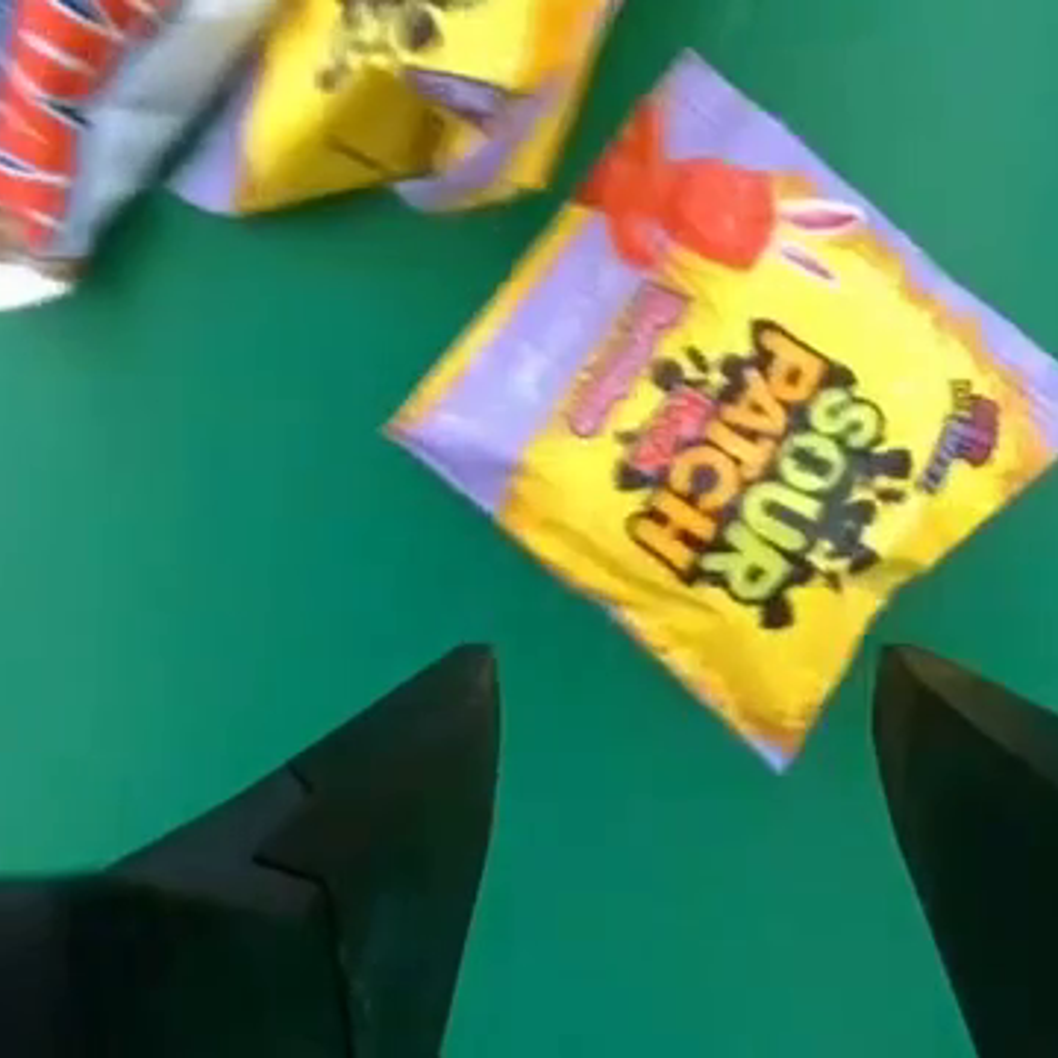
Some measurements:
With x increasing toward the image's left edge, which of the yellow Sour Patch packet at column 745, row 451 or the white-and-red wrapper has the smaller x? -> the yellow Sour Patch packet
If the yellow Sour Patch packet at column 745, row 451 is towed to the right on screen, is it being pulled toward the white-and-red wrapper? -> no
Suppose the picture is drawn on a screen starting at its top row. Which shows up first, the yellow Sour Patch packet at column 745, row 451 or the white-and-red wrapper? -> the white-and-red wrapper
